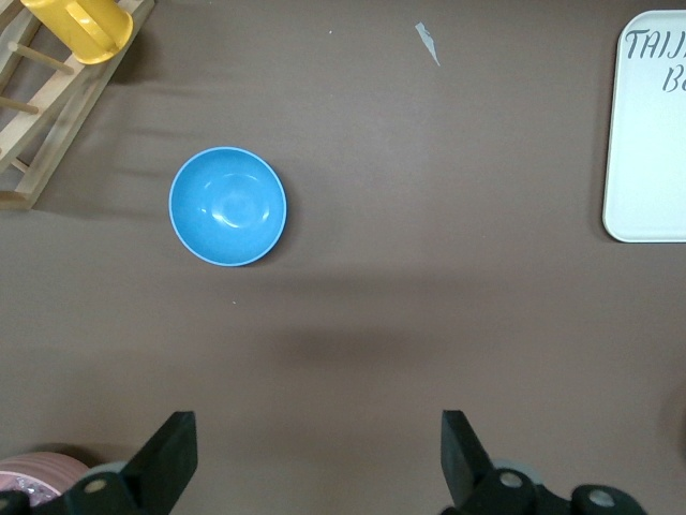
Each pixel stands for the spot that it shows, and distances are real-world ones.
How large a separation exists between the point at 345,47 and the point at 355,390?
0.430m

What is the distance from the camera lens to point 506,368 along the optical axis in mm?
544

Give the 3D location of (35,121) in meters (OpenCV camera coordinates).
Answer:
(-0.339, -0.153, 0.448)

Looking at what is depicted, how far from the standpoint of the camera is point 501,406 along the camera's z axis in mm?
552

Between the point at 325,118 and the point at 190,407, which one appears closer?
the point at 325,118

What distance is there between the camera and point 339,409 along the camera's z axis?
0.558 m

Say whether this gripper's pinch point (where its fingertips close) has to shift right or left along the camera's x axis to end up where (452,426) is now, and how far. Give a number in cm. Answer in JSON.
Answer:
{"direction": "right", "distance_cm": 4.5}

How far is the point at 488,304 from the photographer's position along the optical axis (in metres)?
0.532

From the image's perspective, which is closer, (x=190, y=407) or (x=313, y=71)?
(x=313, y=71)

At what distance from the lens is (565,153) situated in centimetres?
50.3

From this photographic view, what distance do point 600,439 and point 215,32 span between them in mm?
720

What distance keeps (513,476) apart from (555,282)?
18.93 inches

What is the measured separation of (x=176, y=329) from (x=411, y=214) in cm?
34.1

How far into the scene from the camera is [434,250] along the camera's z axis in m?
0.524

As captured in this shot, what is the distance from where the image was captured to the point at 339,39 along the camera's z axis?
489 mm

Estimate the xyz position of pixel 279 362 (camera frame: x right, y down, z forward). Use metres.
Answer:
(-0.089, 0.132, 0.550)

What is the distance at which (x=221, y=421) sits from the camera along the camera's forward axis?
1.851 ft

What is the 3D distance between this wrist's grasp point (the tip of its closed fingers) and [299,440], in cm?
44.4

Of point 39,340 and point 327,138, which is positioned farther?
point 39,340

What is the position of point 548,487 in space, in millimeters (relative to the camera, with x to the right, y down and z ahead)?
(279, 311, 568)

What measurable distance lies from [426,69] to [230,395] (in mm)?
485

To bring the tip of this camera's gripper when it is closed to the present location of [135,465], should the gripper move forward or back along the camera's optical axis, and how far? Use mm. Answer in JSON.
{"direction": "back", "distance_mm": 49}

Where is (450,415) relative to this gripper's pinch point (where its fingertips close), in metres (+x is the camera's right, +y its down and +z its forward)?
(0.046, -0.010, -0.024)

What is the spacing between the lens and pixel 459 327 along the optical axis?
1.764ft

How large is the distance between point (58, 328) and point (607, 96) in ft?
2.486
